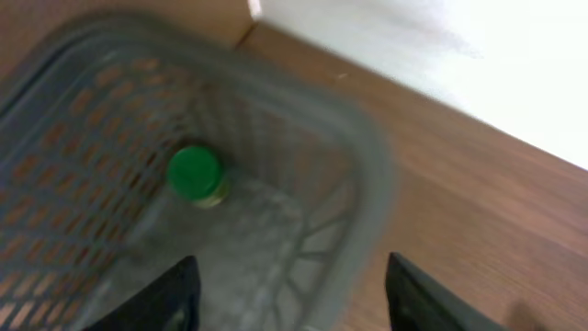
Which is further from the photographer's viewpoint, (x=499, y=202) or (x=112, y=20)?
(x=499, y=202)

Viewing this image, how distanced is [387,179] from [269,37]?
1.613ft

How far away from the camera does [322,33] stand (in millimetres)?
567

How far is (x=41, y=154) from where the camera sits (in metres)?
0.261

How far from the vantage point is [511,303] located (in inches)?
17.25

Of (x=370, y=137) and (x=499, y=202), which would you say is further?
(x=499, y=202)

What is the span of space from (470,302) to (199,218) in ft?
1.382

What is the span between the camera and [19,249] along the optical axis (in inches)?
11.07

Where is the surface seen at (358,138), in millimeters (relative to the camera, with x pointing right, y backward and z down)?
(47, -220, -20)

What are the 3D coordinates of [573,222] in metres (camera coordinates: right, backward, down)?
(0.451, -0.478, 0.092)

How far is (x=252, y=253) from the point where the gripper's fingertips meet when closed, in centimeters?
35.1

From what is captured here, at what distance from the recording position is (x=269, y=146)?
324 millimetres

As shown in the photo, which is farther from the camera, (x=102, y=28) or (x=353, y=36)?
(x=353, y=36)

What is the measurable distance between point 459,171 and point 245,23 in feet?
1.604

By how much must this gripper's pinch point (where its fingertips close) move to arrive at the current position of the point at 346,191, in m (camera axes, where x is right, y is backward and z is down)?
(0.043, -0.146, -0.013)

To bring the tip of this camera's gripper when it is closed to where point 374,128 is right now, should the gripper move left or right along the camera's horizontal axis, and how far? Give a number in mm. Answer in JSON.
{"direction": "right", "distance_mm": 60}

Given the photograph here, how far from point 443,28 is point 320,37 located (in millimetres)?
227

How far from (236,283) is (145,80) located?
0.285m

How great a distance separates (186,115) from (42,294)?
10.11 inches

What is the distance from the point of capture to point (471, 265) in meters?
0.456

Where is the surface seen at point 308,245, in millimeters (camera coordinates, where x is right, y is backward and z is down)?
(17, -386, 103)

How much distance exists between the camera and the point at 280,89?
240 millimetres

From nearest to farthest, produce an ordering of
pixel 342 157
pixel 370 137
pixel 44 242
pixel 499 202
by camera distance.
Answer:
pixel 370 137, pixel 342 157, pixel 44 242, pixel 499 202

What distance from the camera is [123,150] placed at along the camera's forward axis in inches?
13.71

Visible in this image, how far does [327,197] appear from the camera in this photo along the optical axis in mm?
314

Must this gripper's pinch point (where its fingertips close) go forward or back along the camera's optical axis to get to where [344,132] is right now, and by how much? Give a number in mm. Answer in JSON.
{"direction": "forward", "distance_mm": 130}

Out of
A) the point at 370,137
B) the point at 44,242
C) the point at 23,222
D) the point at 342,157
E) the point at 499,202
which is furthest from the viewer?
the point at 499,202
